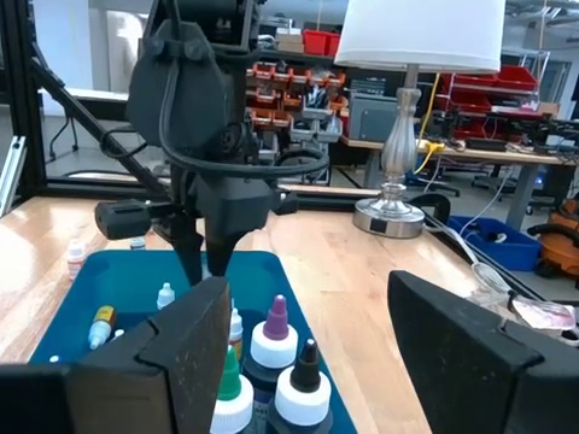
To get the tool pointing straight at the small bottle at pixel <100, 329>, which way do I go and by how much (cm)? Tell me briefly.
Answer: Approximately 16.4 centimetres to the left and 16.0 centimetres down.
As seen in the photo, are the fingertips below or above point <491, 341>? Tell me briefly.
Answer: In the photo, the fingertips are above point <491, 341>.
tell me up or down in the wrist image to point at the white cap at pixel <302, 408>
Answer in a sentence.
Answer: Go down.
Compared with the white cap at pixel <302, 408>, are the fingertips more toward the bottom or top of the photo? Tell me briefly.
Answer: The fingertips are nearer the top of the photo than the white cap at pixel <302, 408>.
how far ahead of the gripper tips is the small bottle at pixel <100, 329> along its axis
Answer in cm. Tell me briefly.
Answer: About 19.5 centimetres, forward only.
